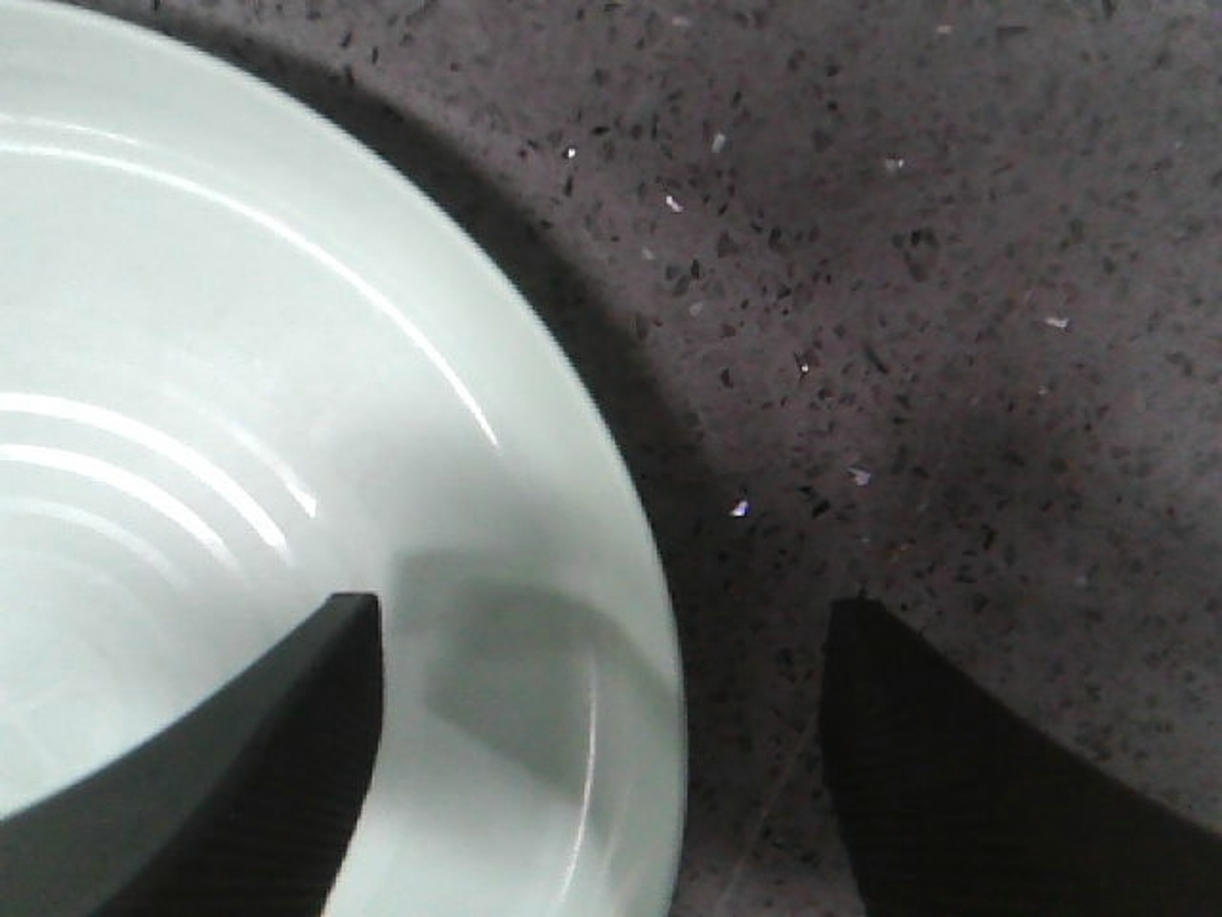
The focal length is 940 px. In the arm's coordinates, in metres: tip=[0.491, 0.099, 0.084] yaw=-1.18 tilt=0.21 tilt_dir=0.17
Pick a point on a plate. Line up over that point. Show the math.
Plate: pixel (281, 396)
Spot straight below the gripper: (603, 621)
Gap right in the image: about -0.045 m
Gap up in the image: about 0.030 m
Image right, in the arm's axes = (cos(yaw), sin(yaw)) = (cos(-1.18), sin(-1.18)) = (0.381, -0.925)
Image up, in the arm's axes = (-sin(yaw), cos(yaw)) = (0.925, 0.381)
Move = gap right * image right + gap up * image up = -0.045 * (0.381, -0.925) + 0.030 * (0.925, 0.381) = (0.011, 0.053) m
Goal = tip + move = (0.491, 0.099) + (0.011, 0.053) = (0.502, 0.152) m
Length of the move = sqrt(0.011^2 + 0.053^2) = 0.054 m
Lined up already (within 0.02 m)? 0.054 >= 0.02, so no
